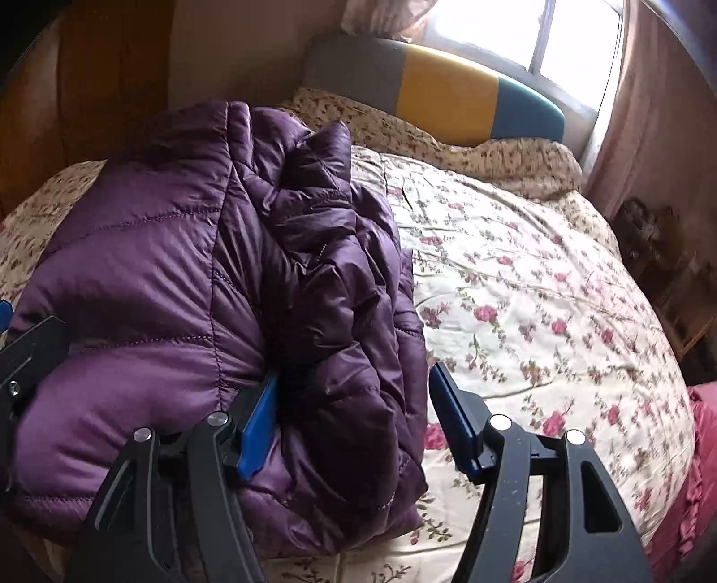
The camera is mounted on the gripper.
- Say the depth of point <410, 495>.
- about 9.0 cm
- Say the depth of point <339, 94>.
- about 82.1 cm
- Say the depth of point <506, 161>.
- about 88.1 cm
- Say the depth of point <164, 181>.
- about 13.2 cm
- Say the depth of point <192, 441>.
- about 6.0 cm
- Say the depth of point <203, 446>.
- about 5.9 cm
